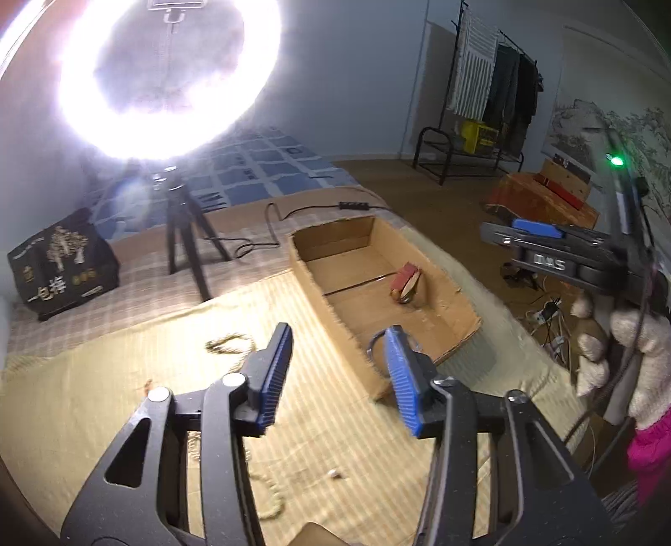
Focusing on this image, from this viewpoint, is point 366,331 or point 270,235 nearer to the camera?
point 366,331

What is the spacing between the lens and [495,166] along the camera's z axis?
2.438 meters

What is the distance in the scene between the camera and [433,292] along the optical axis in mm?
368

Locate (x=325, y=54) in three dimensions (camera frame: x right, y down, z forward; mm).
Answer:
(-72, -1365, 1265)

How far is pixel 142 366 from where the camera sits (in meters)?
0.246

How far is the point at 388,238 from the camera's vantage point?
43.2 centimetres

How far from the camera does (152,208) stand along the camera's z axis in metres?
0.550

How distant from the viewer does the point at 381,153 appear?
78.33 inches

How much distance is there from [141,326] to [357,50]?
1.915m

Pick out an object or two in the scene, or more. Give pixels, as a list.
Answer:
- fine gold chain (228,344)

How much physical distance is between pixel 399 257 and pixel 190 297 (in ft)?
1.116

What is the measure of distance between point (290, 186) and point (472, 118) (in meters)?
1.802

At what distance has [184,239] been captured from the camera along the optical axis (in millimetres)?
304

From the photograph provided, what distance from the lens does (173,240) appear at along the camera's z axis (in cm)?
34.4

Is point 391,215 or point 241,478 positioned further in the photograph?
point 391,215

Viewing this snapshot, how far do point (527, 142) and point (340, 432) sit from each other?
351.2cm

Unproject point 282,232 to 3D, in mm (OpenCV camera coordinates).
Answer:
(-107, -66, 495)

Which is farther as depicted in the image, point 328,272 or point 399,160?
point 399,160
